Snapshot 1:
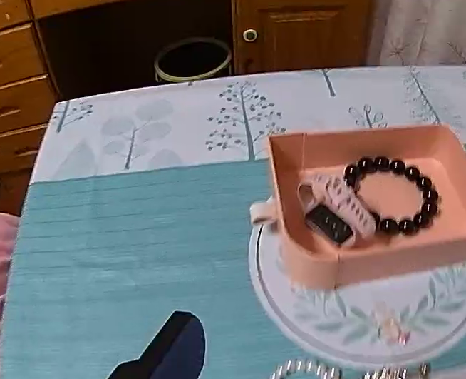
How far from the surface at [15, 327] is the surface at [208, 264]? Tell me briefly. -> Straight line: 18.7 cm.
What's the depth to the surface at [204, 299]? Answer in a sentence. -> That's 34.0 cm.
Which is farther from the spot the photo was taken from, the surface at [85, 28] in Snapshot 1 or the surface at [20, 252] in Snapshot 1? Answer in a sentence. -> The surface at [85, 28] in Snapshot 1 is more distant.
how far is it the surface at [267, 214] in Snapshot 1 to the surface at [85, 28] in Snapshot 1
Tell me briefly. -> 114.4 cm
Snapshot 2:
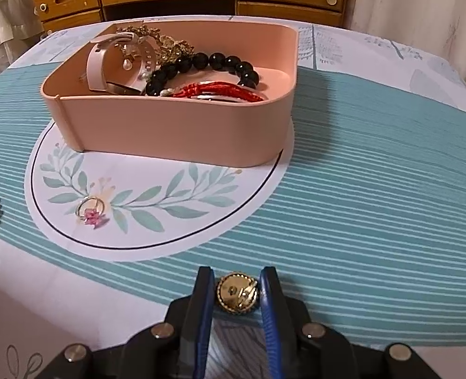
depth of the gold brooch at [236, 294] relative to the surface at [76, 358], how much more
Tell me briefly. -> Just about 5.9 cm.
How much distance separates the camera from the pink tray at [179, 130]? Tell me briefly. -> 15.8 cm, roughly.
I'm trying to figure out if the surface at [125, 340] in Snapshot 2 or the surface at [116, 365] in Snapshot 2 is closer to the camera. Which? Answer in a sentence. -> The surface at [116, 365] in Snapshot 2 is nearer.
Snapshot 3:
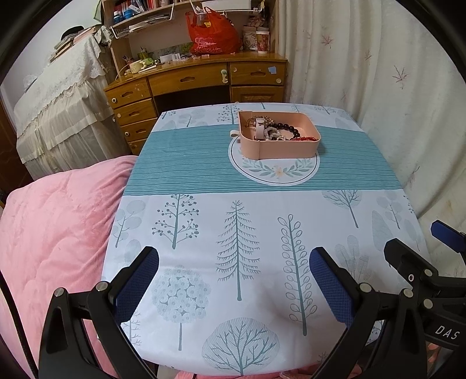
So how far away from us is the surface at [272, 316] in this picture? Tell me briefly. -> 19.8 cm.
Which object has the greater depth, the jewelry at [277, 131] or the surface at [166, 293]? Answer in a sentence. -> It's the jewelry at [277, 131].
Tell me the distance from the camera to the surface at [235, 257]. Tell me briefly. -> About 25.2 cm.
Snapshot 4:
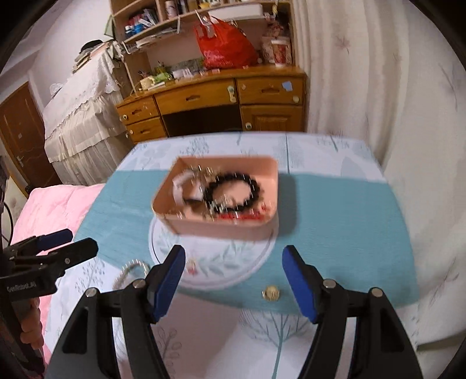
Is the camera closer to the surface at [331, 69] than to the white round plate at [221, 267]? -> No
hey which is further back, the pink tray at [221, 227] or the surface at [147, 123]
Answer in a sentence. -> I think the surface at [147, 123].
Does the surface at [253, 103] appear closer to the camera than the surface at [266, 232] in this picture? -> No
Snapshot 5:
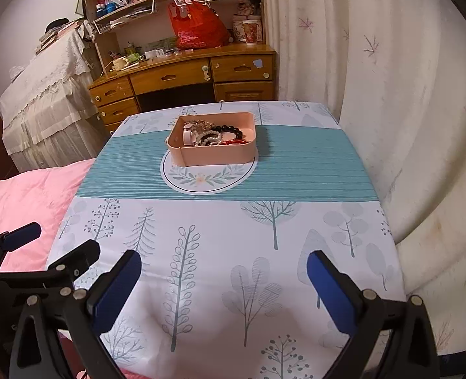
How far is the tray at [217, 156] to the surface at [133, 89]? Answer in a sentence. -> The distance is about 100.9 cm.
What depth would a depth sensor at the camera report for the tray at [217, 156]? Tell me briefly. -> 37.4 cm from the camera.
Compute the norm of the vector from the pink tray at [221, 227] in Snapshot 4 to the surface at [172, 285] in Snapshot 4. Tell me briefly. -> Straight line: 13.0 cm.
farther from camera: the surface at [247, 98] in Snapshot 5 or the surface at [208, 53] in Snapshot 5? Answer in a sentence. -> The surface at [247, 98] in Snapshot 5 is the more distant one.
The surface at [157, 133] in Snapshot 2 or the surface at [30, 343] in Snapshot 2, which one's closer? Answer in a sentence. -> Pretty sure it's the surface at [30, 343] in Snapshot 2.
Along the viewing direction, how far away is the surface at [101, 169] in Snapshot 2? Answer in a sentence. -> Its depth is about 17.7 cm.
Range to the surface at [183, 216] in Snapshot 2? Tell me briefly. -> About 15.3 cm.
